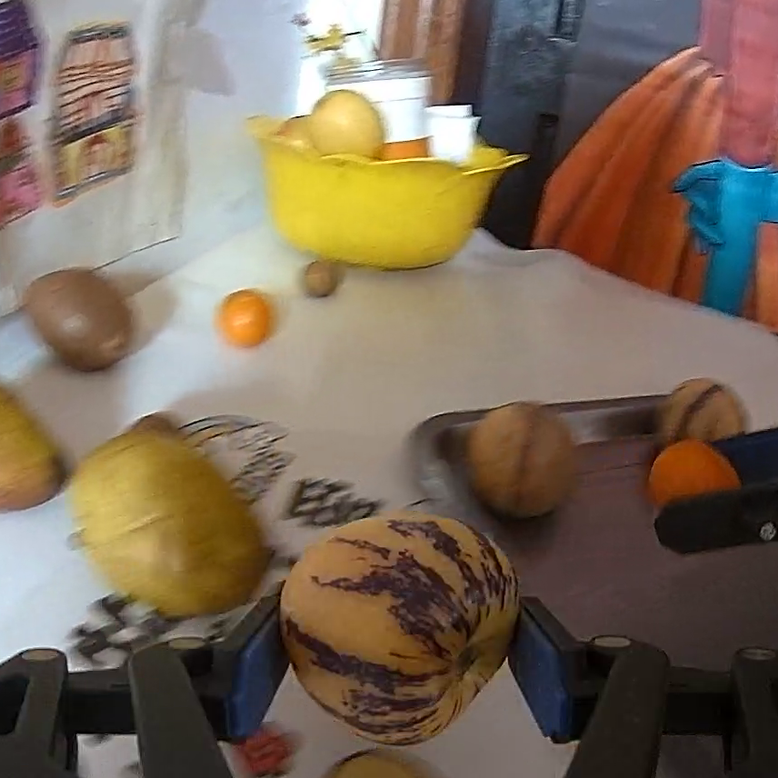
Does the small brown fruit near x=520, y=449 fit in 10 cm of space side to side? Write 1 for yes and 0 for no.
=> 1
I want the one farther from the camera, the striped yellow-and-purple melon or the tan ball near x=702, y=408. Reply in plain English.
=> Measured from the camera, the farther of the striped yellow-and-purple melon and the tan ball near x=702, y=408 is the tan ball.
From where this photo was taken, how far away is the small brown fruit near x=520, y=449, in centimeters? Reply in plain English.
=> The camera depth at the small brown fruit near x=520, y=449 is 27.2 cm.
